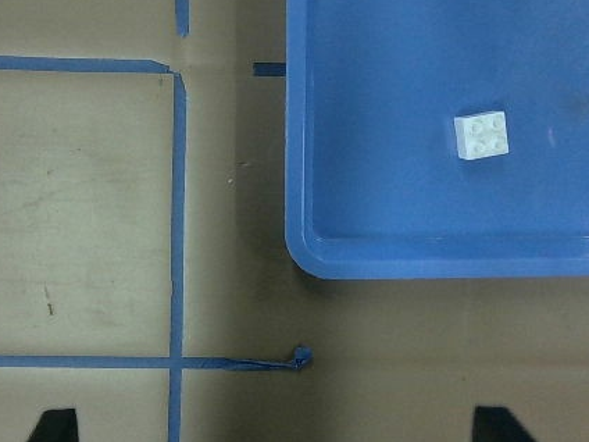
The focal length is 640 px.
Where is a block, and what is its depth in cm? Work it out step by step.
Location: (482, 138)
Edge pixels: (456, 138), (505, 132)
Size in pixels = √((505 - 456)² + (138 - 132)²) = 49 px
Actual size ≈ 3.7 cm
Depth = focal length × actual size / size in pixels = 640 × 3.7 / 49 = 48.3 cm
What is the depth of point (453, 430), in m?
0.547
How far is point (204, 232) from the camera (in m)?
0.516
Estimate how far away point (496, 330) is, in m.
0.534
